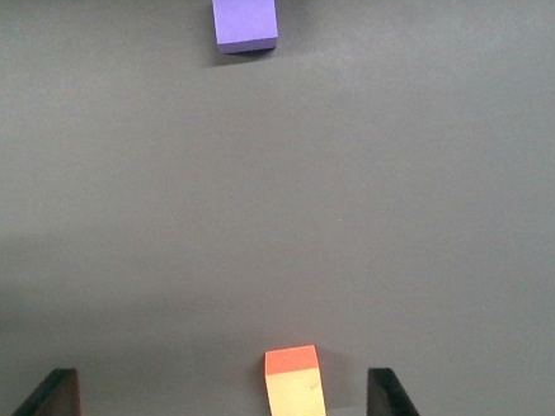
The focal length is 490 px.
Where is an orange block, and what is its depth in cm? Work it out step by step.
Pixel: (295, 386)
Edge pixels: (265, 390), (322, 381)
Apparent size = √((322 - 265)² + (390 - 381)²) = 58 px
Actual size ≈ 6.4 cm
Depth = focal length · actual size / apparent size = 490 · 6.4 / 58 = 54.1 cm
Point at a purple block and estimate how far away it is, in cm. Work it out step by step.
Pixel: (244, 12)
Edge pixels: (214, 18), (276, 11)
Apparent size = √((276 - 214)² + (18 - 11)²) = 62 px
Actual size ≈ 6.2 cm
Depth = focal length · actual size / apparent size = 490 · 6.2 / 62 = 49.0 cm
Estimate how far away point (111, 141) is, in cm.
57.2
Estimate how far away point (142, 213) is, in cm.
58.4
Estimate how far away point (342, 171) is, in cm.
56.6
